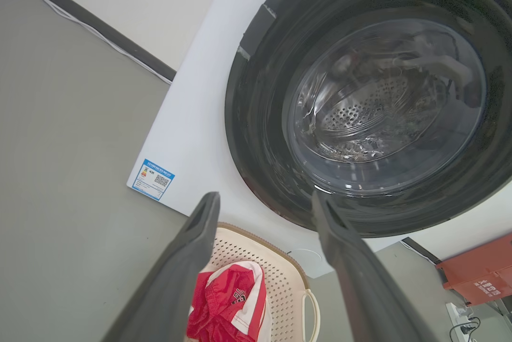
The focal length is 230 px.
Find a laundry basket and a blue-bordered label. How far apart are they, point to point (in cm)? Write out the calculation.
Laundry basket: pixel (239, 246), depth ≈ 53.0 cm
Blue-bordered label: pixel (153, 179), depth ≈ 51.5 cm
Gap in the image plane ≈ 24.6 cm
Depth gap = 53.0 − 51.5 = 1.5 cm
Straight-line distance = √(gap in the image plane² + depth gap²) = √(24.6² + 1.5²) = 24.6 cm
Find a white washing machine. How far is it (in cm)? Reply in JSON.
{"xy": [382, 103], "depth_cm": 39.5}
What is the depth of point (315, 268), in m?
0.68
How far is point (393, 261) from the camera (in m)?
1.11
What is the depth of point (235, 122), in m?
0.38
